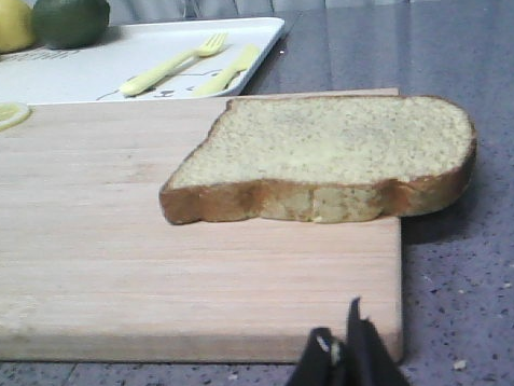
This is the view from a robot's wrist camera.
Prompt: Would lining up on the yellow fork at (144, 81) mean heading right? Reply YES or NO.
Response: NO

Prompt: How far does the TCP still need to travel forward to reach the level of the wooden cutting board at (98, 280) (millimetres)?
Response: 94 millimetres

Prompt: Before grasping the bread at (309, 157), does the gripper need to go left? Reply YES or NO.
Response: YES

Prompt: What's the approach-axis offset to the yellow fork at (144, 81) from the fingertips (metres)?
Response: 0.372 metres

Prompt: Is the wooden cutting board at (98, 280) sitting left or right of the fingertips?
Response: left

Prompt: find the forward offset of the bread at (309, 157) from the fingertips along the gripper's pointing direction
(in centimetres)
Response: 15.1 centimetres

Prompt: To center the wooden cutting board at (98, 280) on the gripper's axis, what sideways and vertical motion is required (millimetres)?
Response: left: 98 millimetres, down: 27 millimetres

